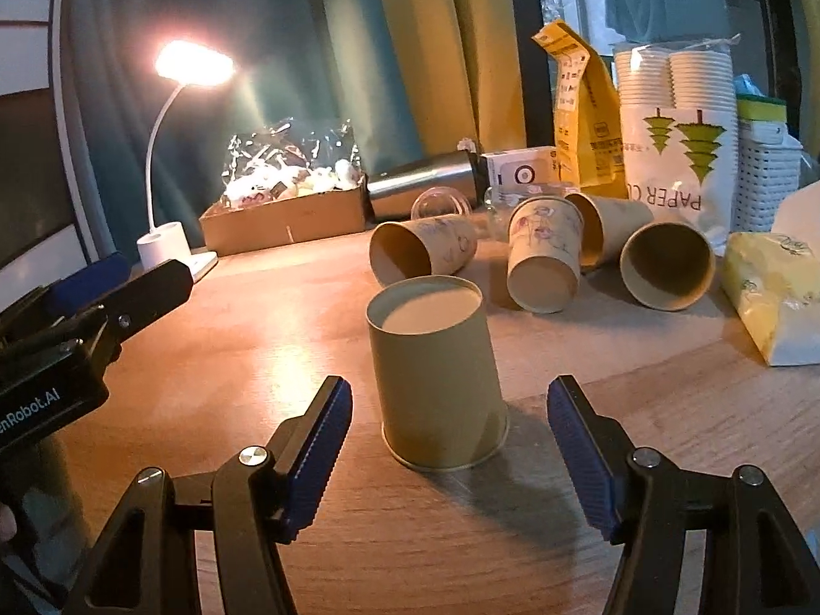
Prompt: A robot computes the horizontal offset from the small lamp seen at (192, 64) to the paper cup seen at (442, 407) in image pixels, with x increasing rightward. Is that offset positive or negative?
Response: Positive.

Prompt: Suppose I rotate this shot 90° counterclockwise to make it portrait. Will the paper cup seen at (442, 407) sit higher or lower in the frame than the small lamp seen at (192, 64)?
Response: Higher.

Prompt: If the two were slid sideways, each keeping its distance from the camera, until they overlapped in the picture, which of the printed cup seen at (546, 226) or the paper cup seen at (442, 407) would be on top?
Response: The paper cup.

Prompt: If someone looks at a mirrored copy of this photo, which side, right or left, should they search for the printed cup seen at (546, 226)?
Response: Left.

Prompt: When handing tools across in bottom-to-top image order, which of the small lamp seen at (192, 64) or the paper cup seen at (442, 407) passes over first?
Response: The paper cup.

